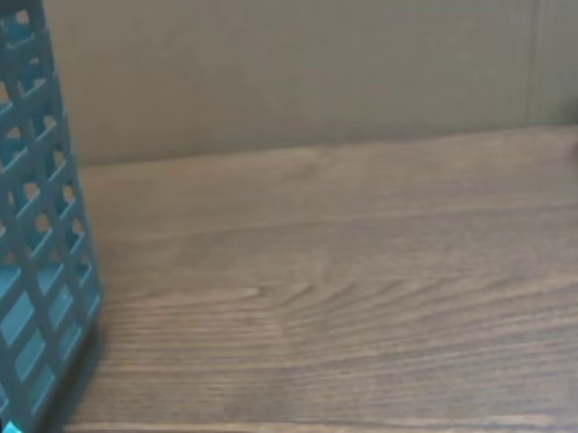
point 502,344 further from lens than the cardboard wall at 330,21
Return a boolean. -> False
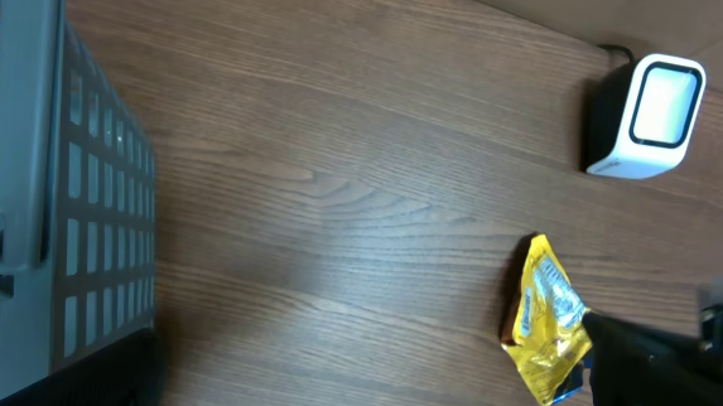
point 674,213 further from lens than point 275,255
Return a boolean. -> True
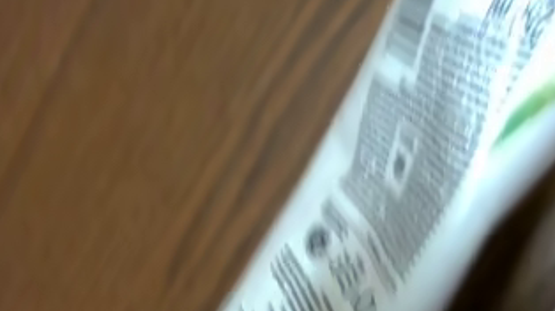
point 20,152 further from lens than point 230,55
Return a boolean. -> True
